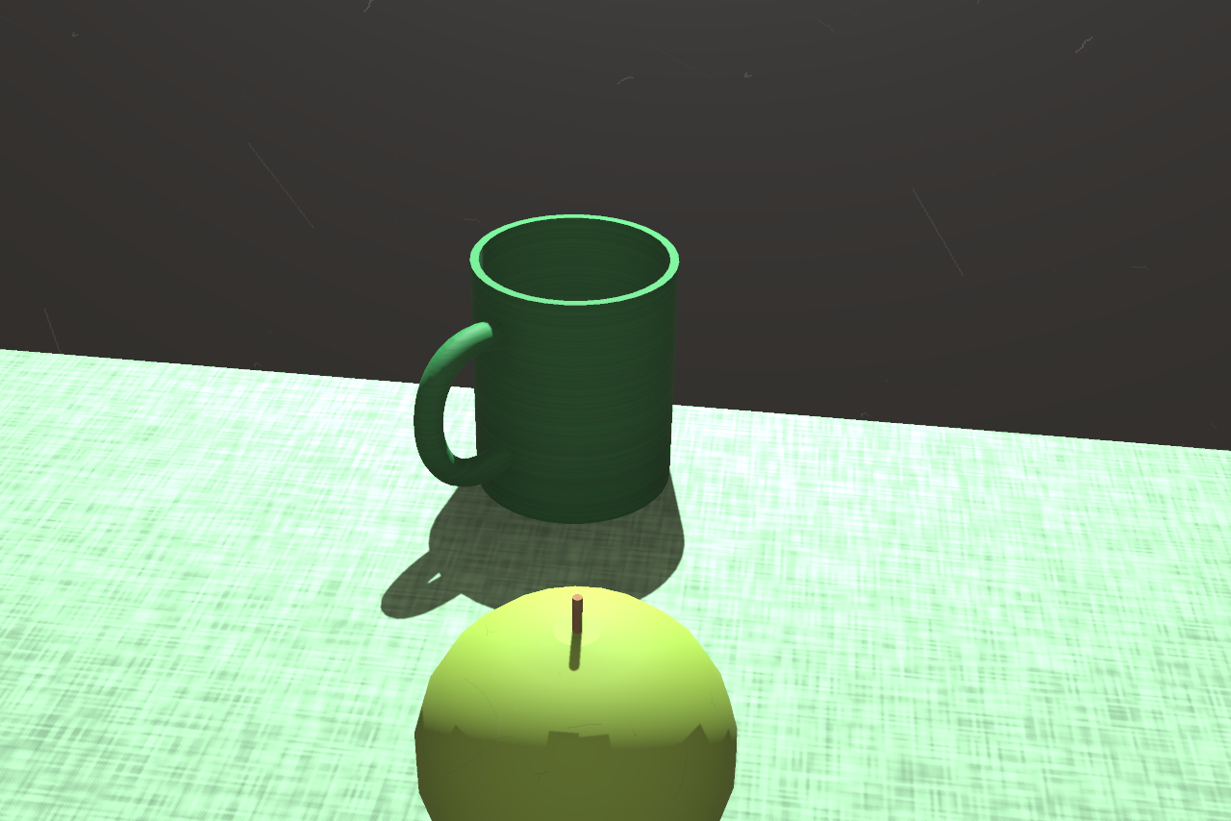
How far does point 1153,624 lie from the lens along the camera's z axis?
494mm

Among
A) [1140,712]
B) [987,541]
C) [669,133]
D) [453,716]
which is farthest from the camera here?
[669,133]

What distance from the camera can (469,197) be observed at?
73.5 cm

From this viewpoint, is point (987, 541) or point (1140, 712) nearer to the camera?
point (1140, 712)

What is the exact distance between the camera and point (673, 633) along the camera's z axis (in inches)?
14.86

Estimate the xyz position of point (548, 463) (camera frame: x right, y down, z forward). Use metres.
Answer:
(-0.023, 0.018, 0.523)

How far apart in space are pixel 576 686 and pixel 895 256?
41.8 cm

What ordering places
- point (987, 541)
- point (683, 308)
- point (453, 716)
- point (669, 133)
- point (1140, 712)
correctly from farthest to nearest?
point (683, 308) → point (669, 133) → point (987, 541) → point (1140, 712) → point (453, 716)

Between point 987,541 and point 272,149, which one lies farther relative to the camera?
point 272,149

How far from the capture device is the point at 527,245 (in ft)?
1.80

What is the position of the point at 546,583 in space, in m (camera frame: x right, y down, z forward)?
(-0.023, 0.058, 0.506)

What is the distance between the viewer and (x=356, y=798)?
0.42 metres

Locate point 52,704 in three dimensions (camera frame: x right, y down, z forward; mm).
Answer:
(-168, 88, 452)

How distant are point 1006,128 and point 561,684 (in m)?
0.42

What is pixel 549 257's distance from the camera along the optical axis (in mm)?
556

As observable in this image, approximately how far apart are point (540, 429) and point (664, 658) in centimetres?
16.4

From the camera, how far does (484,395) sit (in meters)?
0.53

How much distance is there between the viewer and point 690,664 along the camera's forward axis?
0.37 meters

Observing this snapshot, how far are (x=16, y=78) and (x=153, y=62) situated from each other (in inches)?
2.83

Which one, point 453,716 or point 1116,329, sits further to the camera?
point 1116,329

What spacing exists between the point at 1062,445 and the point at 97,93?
1.571 feet

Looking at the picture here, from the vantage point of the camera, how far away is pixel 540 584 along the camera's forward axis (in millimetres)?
506

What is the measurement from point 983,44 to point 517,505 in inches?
11.99
